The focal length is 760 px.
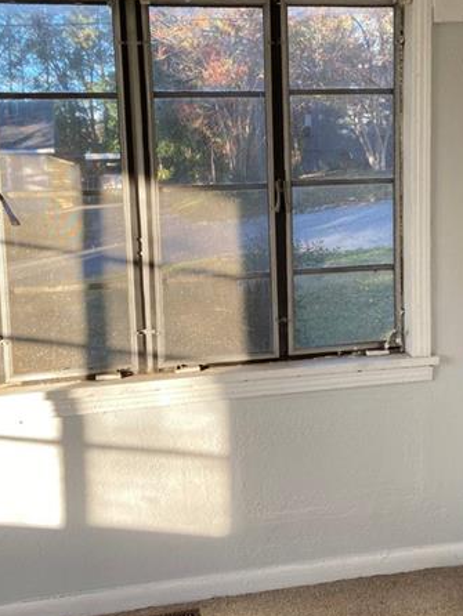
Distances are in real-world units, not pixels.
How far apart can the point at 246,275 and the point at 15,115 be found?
0.89m

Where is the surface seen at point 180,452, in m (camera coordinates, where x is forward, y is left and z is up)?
(2.58, 0.17, -0.47)

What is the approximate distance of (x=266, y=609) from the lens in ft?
8.49

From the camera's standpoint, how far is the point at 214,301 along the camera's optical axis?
2.55 meters

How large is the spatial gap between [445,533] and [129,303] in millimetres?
1394

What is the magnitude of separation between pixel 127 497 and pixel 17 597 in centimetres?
46

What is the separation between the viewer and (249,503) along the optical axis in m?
2.64

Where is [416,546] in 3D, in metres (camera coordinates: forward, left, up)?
(2.76, -0.66, -0.84)

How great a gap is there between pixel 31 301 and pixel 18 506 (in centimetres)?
65

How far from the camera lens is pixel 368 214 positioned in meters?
2.56

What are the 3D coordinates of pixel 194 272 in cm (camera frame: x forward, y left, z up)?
(252, 12, 12)

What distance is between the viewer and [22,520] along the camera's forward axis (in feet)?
8.35

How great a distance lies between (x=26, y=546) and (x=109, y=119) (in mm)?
1388

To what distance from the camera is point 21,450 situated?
8.23 ft

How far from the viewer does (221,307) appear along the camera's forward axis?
2.56 meters

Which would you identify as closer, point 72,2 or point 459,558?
point 72,2

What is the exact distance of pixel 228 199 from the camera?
97.8 inches

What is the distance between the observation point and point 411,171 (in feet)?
8.20

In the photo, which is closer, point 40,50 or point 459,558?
point 40,50

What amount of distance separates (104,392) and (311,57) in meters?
1.27
